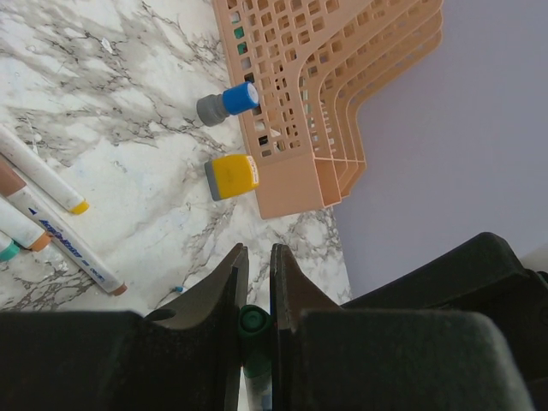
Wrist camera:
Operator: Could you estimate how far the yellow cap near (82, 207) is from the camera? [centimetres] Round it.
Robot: 22 centimetres
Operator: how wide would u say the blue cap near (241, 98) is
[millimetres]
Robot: 25 millimetres
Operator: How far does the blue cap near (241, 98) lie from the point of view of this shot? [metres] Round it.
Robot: 0.35 metres
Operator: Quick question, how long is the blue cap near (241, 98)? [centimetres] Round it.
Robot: 4 centimetres
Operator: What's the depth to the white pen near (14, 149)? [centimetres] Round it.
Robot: 19 centimetres
